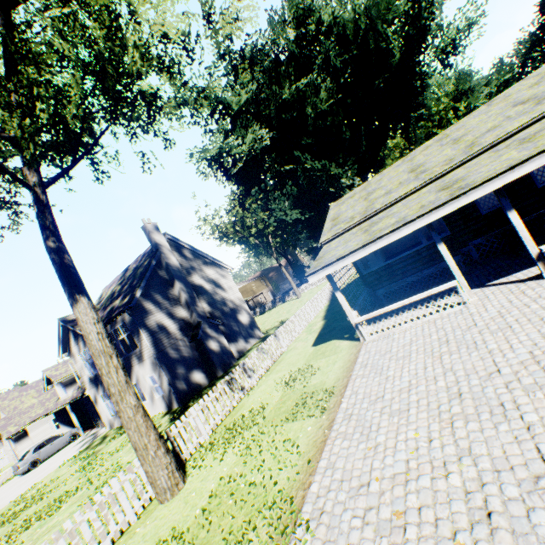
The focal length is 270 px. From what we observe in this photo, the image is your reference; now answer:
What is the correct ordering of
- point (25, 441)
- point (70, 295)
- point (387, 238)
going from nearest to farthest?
1. point (70, 295)
2. point (387, 238)
3. point (25, 441)

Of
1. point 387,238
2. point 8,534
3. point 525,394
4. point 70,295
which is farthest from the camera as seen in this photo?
point 8,534

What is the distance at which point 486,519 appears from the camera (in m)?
3.38

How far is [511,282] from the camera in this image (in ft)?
29.9

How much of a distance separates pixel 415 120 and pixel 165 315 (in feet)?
164

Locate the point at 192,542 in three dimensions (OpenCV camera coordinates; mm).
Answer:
(-1612, 5455, 5516)

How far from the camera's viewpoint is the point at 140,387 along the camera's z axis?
1820 centimetres

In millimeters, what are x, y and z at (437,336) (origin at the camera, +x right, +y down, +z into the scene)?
(5008, 1954, 8281)

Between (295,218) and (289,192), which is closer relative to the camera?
(289,192)

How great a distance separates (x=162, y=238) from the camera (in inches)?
804

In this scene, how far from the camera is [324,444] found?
20.8 ft

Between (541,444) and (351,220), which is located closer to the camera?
(541,444)

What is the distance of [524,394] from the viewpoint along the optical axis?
188 inches

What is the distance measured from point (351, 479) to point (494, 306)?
6685mm

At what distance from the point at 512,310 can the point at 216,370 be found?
16640mm

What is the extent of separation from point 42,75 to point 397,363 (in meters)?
16.9

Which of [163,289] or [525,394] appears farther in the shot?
[163,289]

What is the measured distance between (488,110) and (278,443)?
59.0 feet

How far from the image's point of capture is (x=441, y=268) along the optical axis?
1229 centimetres

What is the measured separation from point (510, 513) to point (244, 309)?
22.3 metres

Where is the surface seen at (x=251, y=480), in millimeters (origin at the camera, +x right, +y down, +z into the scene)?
(-495, 4943, 6469)

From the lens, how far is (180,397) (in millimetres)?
16641

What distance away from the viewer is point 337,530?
4.24 m
